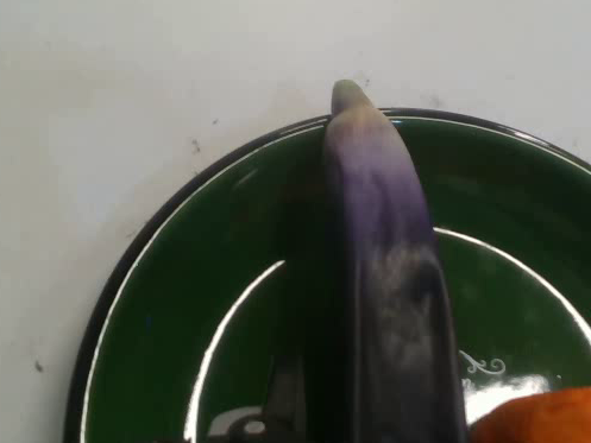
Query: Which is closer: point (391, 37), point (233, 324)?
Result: Point (233, 324).
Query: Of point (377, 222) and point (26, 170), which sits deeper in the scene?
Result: Point (26, 170).
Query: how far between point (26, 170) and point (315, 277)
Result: 113 mm.
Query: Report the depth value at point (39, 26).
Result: 303 mm.
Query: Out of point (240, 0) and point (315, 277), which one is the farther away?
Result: Point (240, 0).
